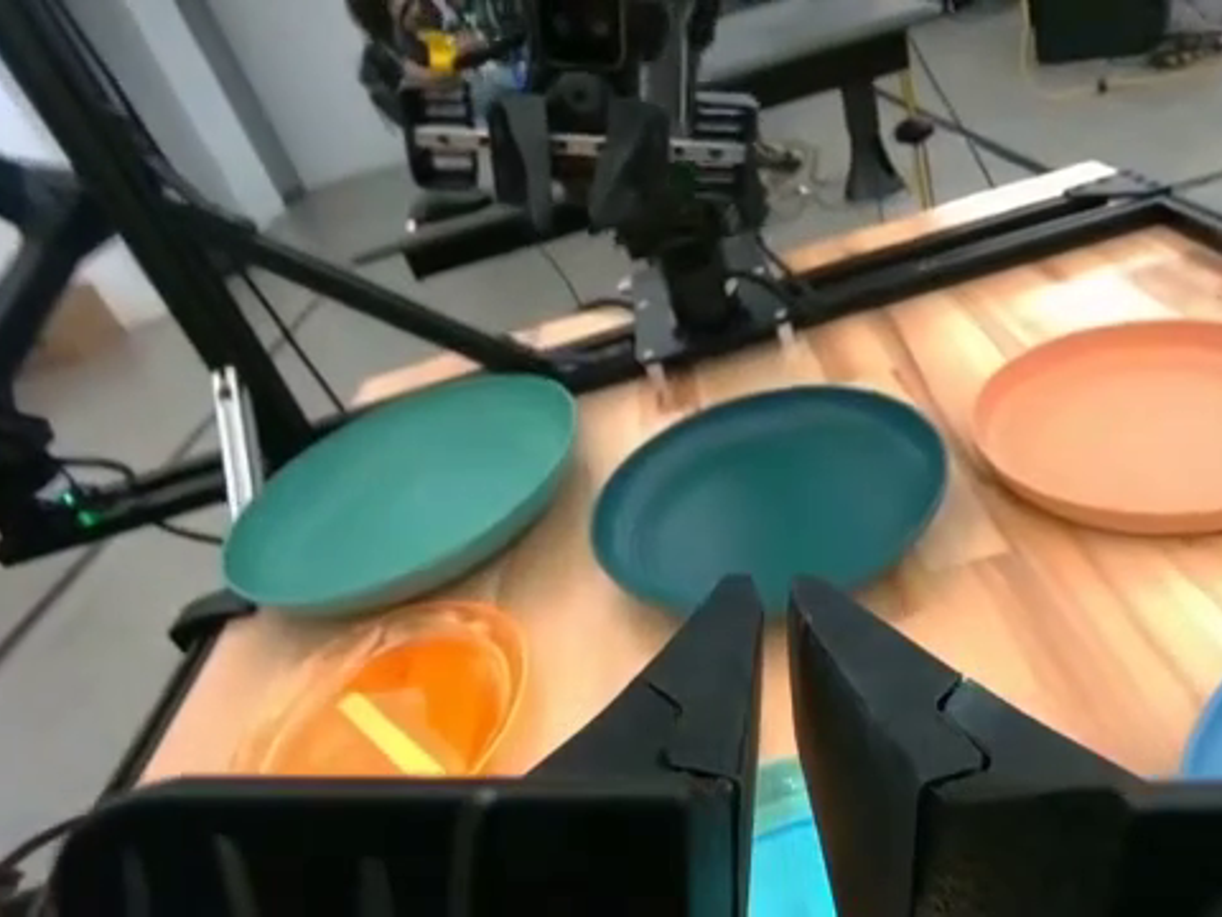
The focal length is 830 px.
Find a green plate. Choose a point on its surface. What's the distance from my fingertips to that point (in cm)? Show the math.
Where the fingertips would meet: pixel (786, 603), depth ≈ 10.9 cm
Green plate: pixel (413, 492), depth ≈ 59.7 cm
Forward = object depth − fingertip depth = 59.7 − 10.9 = 48.8 cm
Right of the fingertips ≈ -22.3 cm
Down from the fingertips ≈ 0.3 cm
Straight-line distance = √(forward² + right² + down²) = √(48.8² + (-22.3)² + 0.3²) = 53.7 cm
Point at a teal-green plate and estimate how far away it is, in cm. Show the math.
Pixel: (787, 485)
Edges: (598, 561), (940, 443)
Apparent size = √((940 − 598)² + (561 − 443)²) = 362 px
Actual size ≈ 19.8 cm
Depth = focal length × actual size ÷ apparent size = 830 × 19.8 ÷ 362 = 45.4 cm
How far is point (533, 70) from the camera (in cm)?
42.0
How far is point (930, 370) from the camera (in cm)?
56.1
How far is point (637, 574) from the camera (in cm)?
44.5
